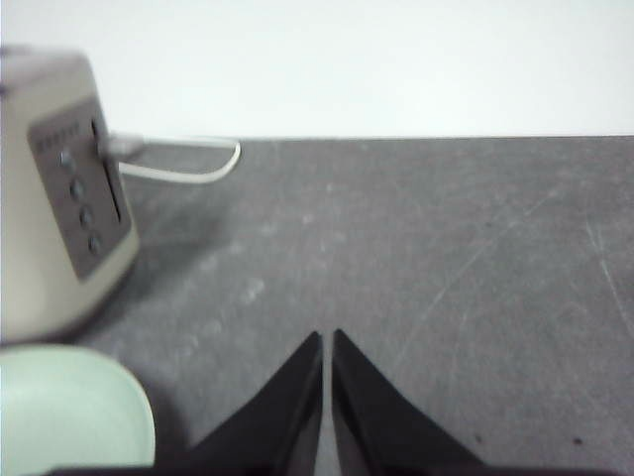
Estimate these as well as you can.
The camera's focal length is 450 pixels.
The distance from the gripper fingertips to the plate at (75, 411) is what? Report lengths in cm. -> 22.5
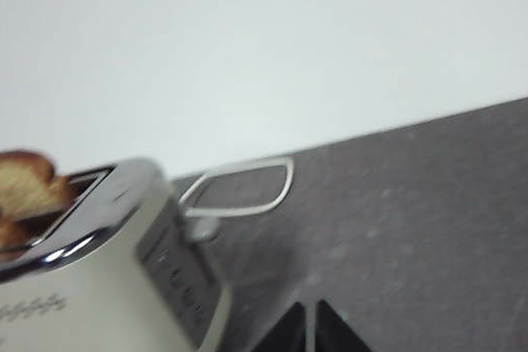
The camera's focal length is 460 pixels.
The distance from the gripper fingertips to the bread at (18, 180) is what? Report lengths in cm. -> 35.2
